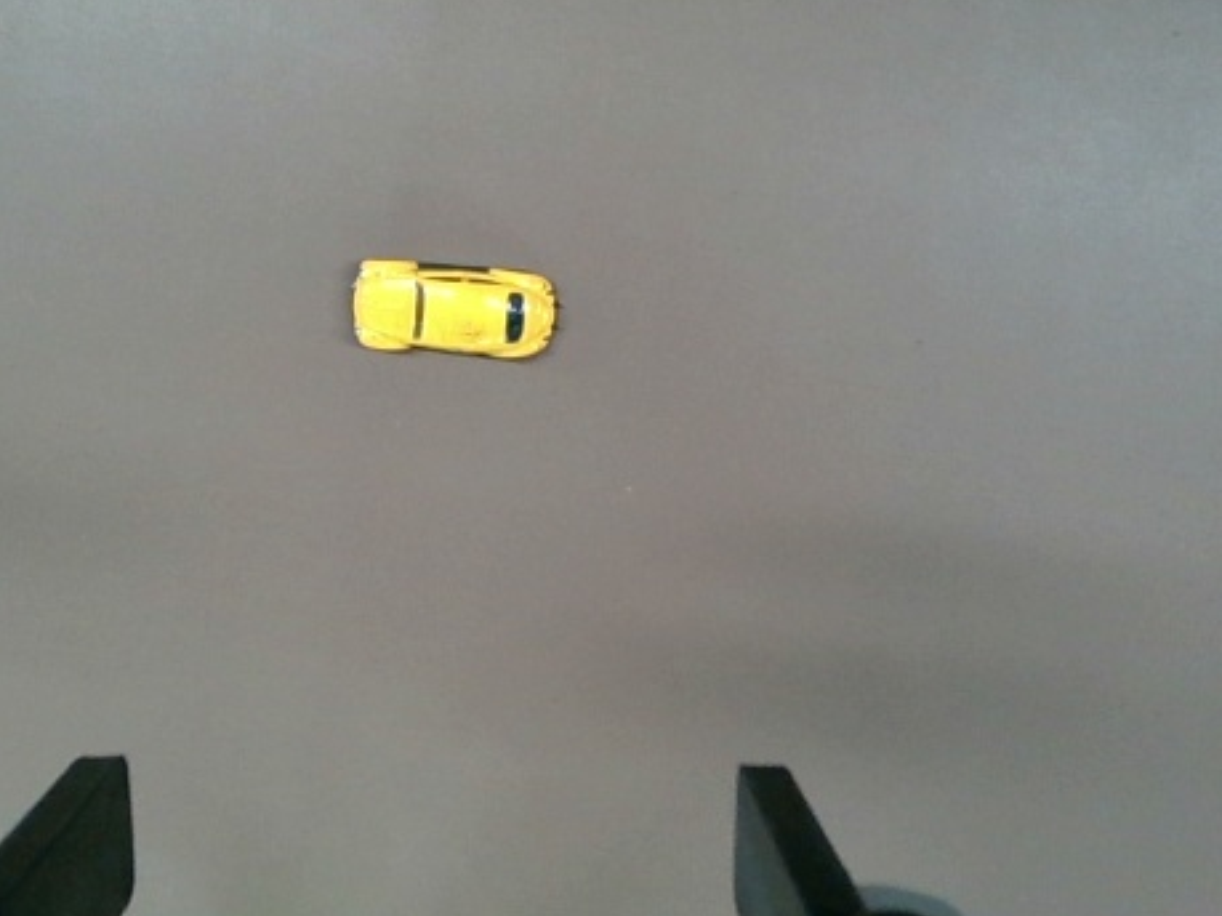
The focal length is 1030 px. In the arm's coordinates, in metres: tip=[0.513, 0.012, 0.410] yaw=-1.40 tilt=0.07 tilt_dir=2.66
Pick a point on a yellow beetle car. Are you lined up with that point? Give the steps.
Yellow beetle car: at (411, 302)
Where the gripper would land: (513, 393)
Gap right in the picture ≈ -0.051 m
Gap up in the picture ≈ 0.052 m
Picture right, in the arm's axes = (cos(yaw), sin(yaw)) = (cos(-1.40), sin(-1.40)) = (0.170, -0.985)
Picture up, in the arm's axes = (-sin(yaw), cos(yaw)) = (0.985, 0.170)
Move = gap right · picture right + gap up · picture up = -0.051 · (0.170, -0.985) + 0.052 · (0.985, 0.170) = (0.043, 0.059) m
New position = tip + move = (0.513, 0.012) + (0.043, 0.059) = (0.556, 0.071) m
Length of the move = √(0.043² + 0.059²) = 0.073 m
Lined up (within 0.02 m)? 0.073 ≥ 0.02, so no
